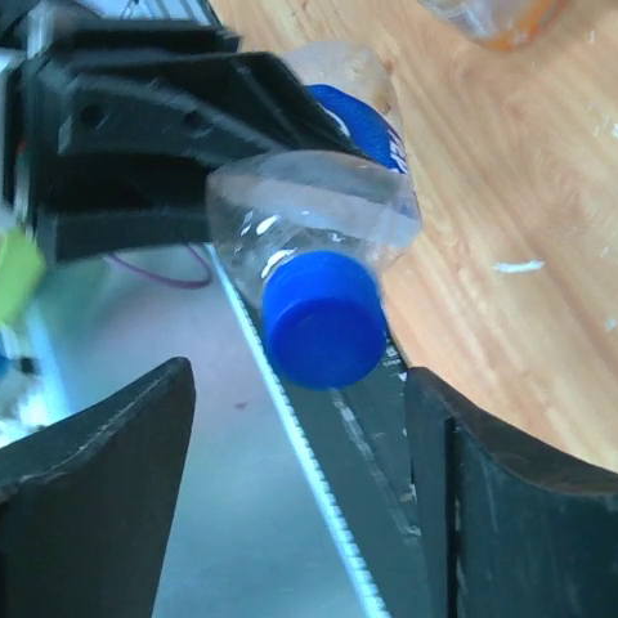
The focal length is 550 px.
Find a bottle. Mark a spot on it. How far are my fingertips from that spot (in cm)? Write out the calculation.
Where the fingertips would meet: pixel (296, 372), depth ≈ 14.9 cm
Bottle: pixel (314, 222), depth ≈ 15.7 cm
Ahead = object depth − fingertip depth = 15.7 − 14.9 = 0.8 cm
Right of the fingertips ≈ 0.5 cm
Down from the fingertips ≈ -4.2 cm
Distance = √(ahead² + right² + down²) = √(0.8² + 0.5² + (-4.2)²) = 4.3 cm
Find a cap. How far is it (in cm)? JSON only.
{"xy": [322, 299], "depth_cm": 12.4}
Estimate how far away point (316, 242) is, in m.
0.154
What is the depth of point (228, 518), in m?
0.541
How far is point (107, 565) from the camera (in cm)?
9.1
